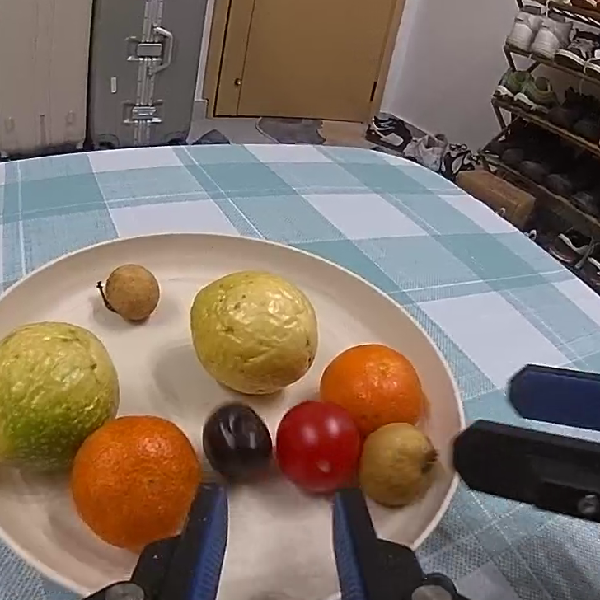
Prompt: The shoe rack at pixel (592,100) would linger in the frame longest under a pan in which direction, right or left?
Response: right

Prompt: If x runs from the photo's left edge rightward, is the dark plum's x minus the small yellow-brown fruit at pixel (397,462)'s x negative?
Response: yes

